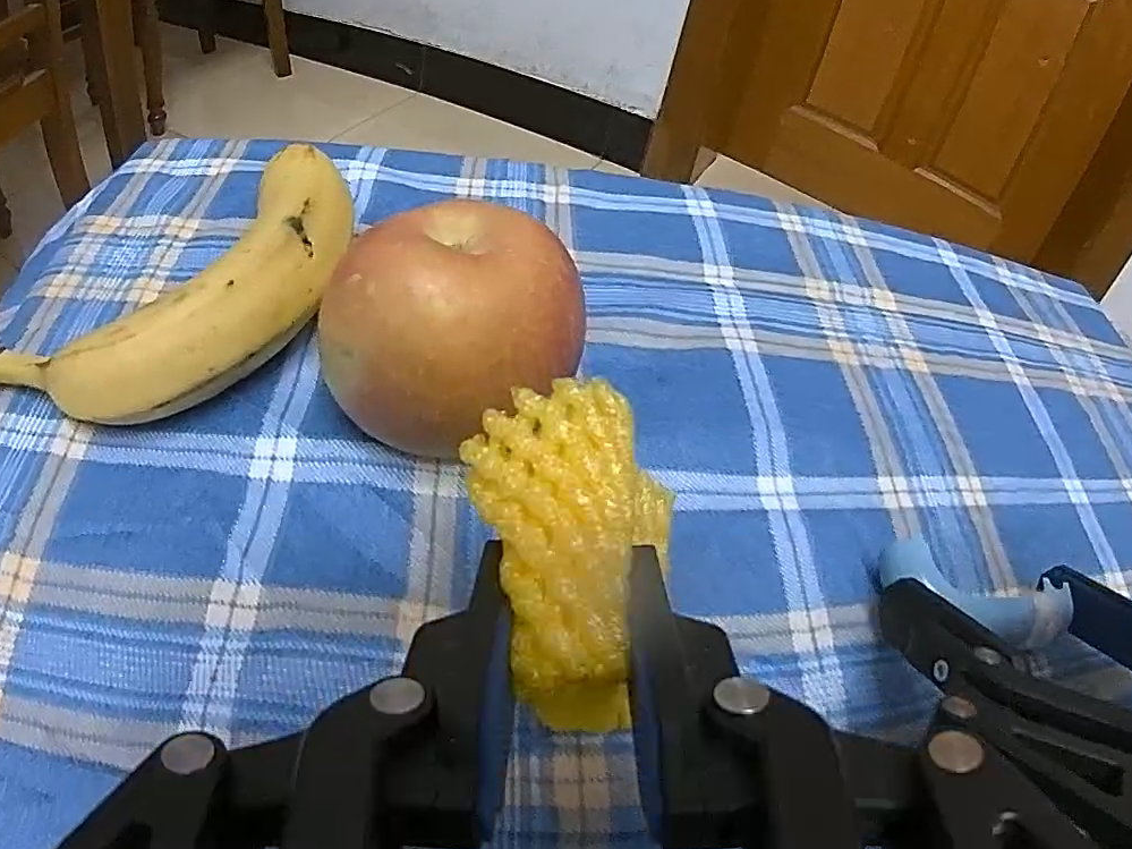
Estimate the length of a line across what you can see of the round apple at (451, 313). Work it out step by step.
Real span ≈ 6.9 cm
Edge pixels: (333, 395), (559, 239)
Span in the image = √((559 - 333)² + (395 - 239)²) = 275 px
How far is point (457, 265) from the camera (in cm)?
15.7
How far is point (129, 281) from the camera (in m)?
0.212
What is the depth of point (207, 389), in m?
0.175
